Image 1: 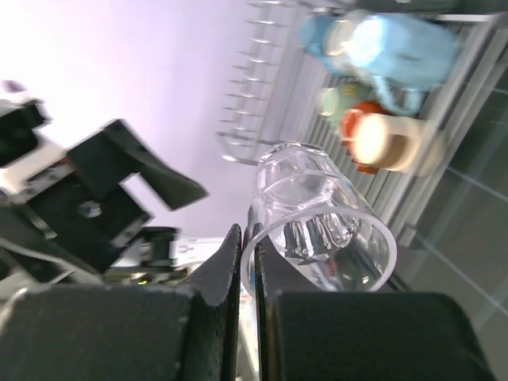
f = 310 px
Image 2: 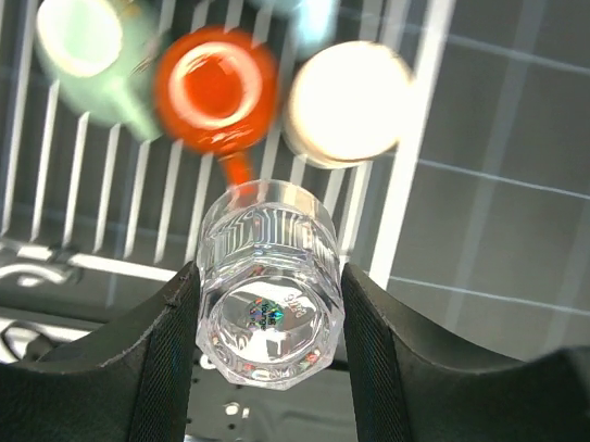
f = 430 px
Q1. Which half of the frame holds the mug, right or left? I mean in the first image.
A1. Right

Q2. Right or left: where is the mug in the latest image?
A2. Left

